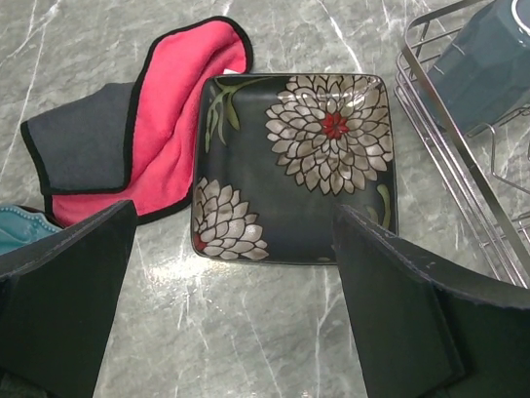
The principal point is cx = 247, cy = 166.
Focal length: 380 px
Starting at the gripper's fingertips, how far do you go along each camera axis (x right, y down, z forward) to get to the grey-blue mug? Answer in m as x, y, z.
0.193, -0.094, 0.132

